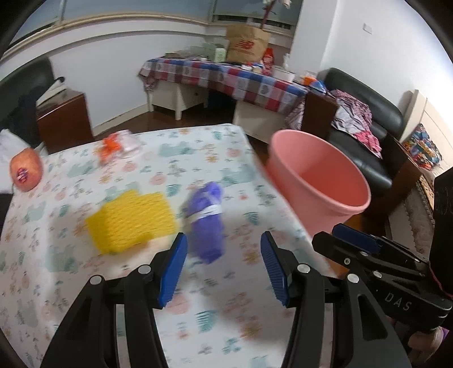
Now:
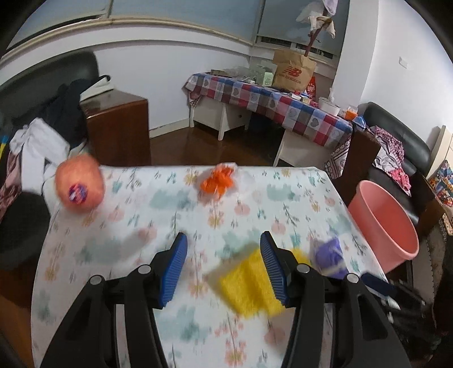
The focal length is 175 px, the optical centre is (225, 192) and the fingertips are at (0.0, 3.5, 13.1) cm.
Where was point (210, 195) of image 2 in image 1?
[108, 160]
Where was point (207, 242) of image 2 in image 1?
[94, 195]
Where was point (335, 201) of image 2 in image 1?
[240, 152]
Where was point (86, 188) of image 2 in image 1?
[27, 170]
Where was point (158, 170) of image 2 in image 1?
[77, 148]
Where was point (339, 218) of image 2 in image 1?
[243, 168]
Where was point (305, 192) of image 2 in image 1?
[205, 146]
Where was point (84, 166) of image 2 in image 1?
[25, 155]
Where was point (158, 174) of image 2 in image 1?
[76, 151]
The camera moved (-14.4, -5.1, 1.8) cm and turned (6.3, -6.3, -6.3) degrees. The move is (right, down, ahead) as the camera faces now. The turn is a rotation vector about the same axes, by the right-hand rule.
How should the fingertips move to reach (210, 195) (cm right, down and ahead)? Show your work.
Same point in image 1: (108, 160)
Lens distortion: too large to triangulate
Estimated depth ≈ 25.5 cm
Right of the camera = (x − centre x) × depth ÷ focal length = (210 − 225) × 25.5 ÷ 175 = -2.2 cm
Down from the camera = (y − centre y) × depth ÷ focal length = (195 − 192) × 25.5 ÷ 175 = 0.4 cm
Offset = (right, down, depth) − fingertips = (-2.2, 0.4, 25.5) − (0.0, 3.5, 13.1) = (-2.2, -3.1, 12.4) cm
Between the fingers? no
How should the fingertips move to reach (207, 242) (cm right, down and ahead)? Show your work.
Same point in image 1: (94, 195)
Lens distortion: too large to triangulate
Estimated depth ≈ 20.0 cm
Right of the camera ≈ -2.1 cm
Down from the camera ≈ 5.9 cm
Offset = (right, down, depth) − fingertips = (-2.1, 5.9, 20.0) − (0.0, 3.5, 13.1) = (-2.1, 2.4, 6.9) cm
Between the fingers? no
